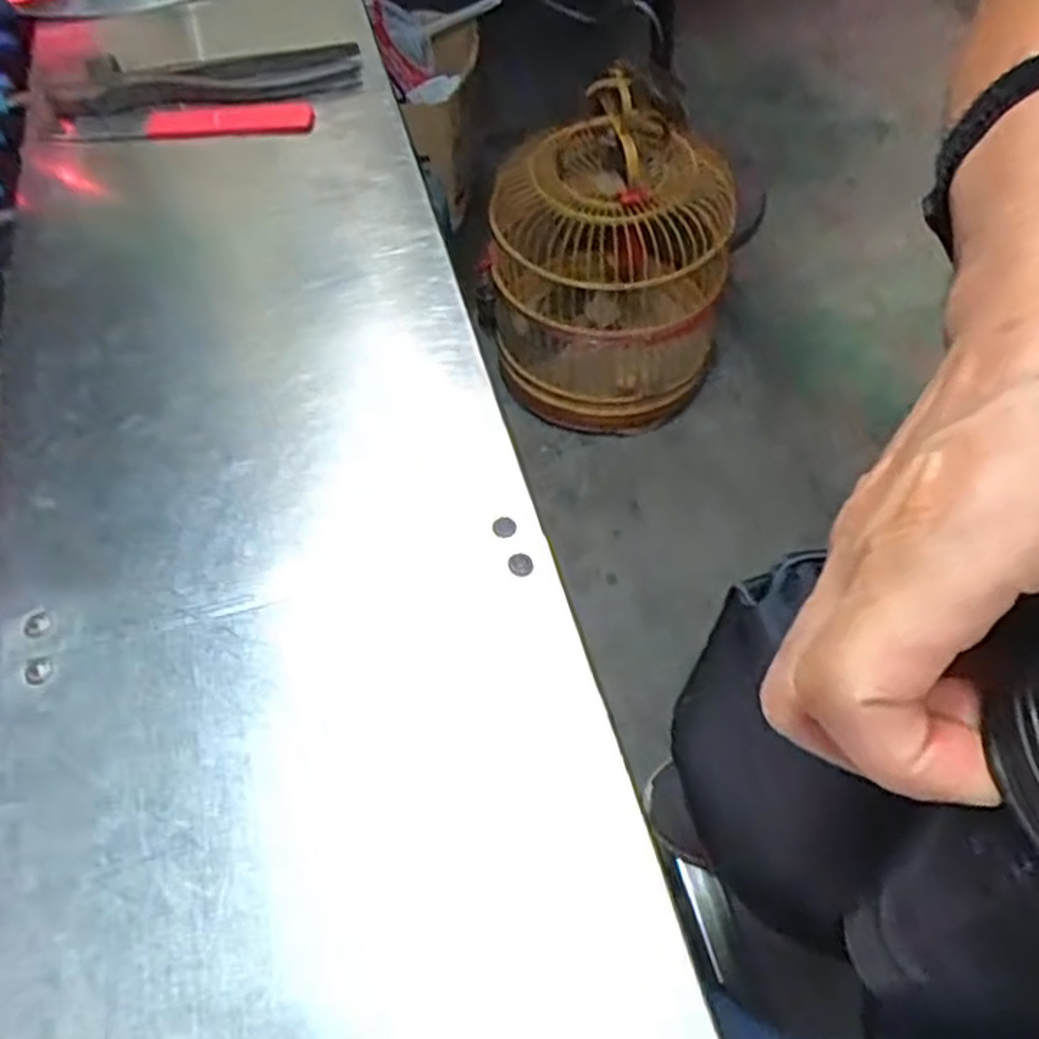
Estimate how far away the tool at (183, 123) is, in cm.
53.8
